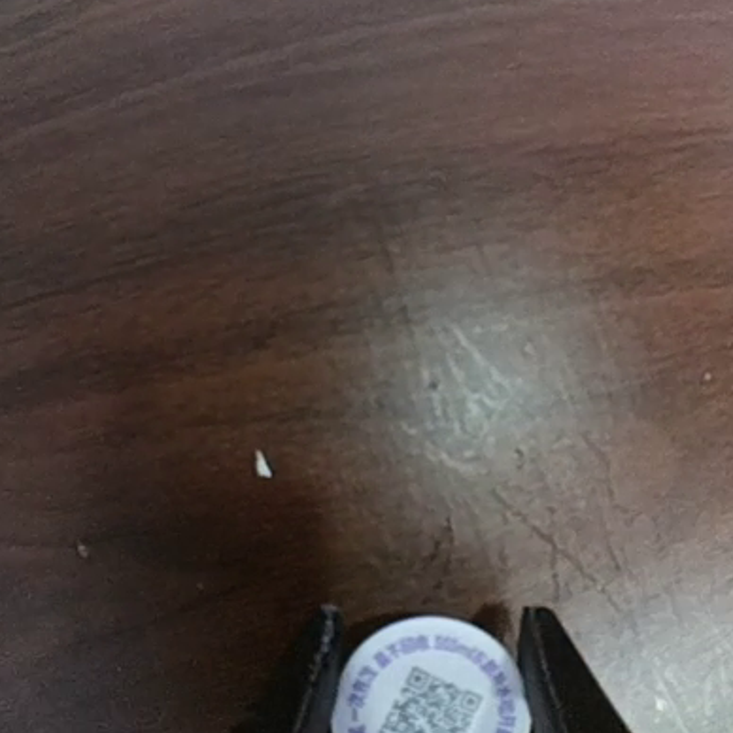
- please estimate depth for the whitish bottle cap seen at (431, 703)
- 0.080 m.
